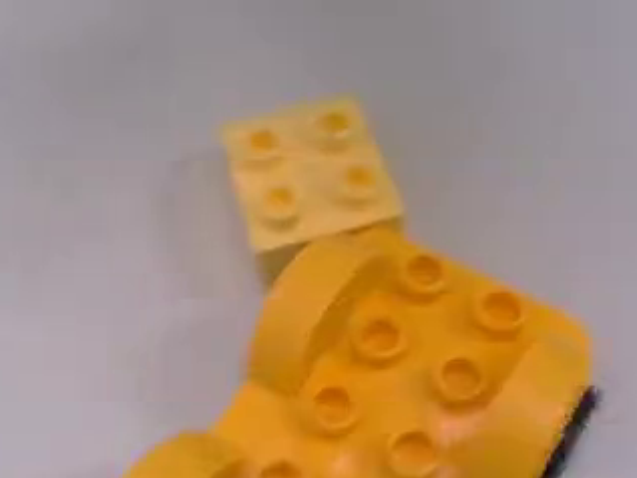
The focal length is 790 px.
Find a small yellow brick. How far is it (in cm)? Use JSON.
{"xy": [310, 179], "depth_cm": 16.6}
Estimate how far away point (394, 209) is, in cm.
16.2
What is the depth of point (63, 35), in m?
0.221
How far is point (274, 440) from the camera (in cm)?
13.5
